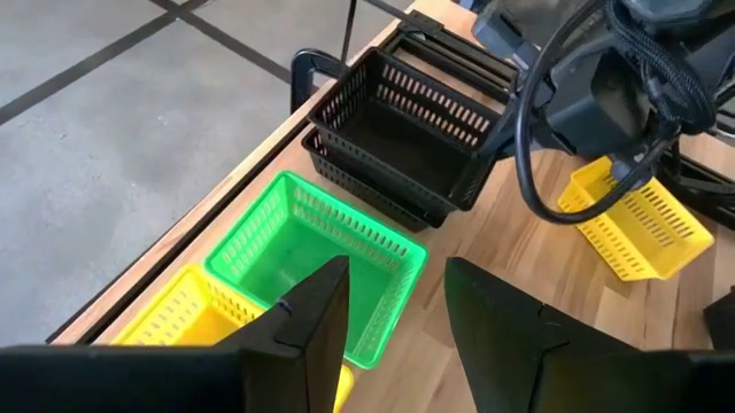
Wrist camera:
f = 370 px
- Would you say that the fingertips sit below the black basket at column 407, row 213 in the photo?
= yes
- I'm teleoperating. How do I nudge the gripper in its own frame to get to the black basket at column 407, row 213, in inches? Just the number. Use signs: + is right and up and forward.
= [+1.2, -3.5, +11.4]
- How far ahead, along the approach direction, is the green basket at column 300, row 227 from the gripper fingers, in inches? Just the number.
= 10.4
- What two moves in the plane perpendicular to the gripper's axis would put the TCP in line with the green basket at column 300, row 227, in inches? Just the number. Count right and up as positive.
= [-3.3, -3.7]
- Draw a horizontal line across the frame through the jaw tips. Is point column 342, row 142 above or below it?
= above
